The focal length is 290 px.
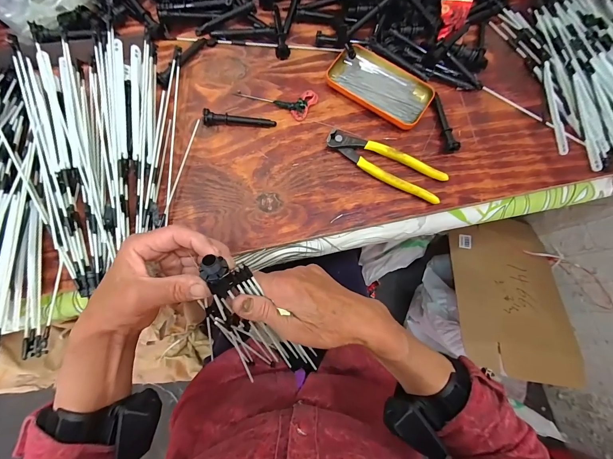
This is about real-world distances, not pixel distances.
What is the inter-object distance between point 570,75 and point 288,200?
1.506 ft

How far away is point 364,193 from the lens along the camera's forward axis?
39.0cm

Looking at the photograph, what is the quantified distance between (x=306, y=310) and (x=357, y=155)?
0.747 ft

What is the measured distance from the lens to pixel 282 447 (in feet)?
0.794

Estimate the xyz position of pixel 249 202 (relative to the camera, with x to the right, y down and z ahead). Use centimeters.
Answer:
(-7.4, -3.4, 37.9)

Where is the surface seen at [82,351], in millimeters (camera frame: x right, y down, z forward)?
(-199, 109, 264)

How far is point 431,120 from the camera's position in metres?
0.425

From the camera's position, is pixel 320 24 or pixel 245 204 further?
pixel 320 24

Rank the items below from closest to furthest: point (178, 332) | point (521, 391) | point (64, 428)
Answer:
point (64, 428)
point (178, 332)
point (521, 391)

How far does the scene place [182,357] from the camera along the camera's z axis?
72.6 centimetres

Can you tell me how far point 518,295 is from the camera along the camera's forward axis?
30.77 inches

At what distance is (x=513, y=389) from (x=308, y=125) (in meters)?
1.188

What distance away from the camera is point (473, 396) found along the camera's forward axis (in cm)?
27.6

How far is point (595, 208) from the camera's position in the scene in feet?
2.531

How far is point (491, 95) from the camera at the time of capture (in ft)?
1.451

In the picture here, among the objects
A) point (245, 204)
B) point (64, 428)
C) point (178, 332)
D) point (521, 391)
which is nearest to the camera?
point (64, 428)

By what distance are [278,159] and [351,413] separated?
0.352 m

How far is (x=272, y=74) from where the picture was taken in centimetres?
43.3

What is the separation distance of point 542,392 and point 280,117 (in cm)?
136.3

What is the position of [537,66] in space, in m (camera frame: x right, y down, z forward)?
(0.357, -0.252, 0.453)

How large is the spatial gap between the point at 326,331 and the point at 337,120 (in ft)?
0.957

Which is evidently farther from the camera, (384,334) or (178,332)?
(178,332)

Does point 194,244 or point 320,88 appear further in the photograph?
point 320,88
